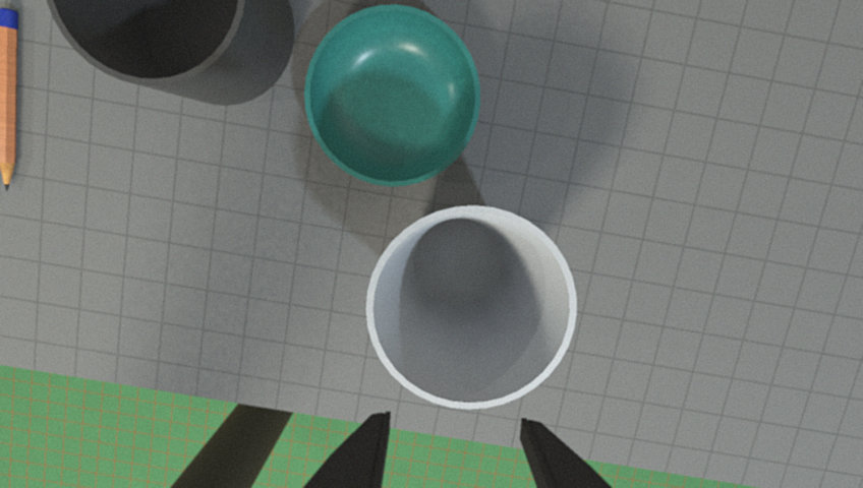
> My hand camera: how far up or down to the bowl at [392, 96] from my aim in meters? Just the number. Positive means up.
0.108
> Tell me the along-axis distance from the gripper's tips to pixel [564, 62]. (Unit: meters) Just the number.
0.203
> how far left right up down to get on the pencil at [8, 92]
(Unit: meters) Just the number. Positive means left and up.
[0.260, 0.110]
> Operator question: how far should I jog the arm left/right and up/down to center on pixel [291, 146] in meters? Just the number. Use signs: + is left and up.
[0.092, 0.078]
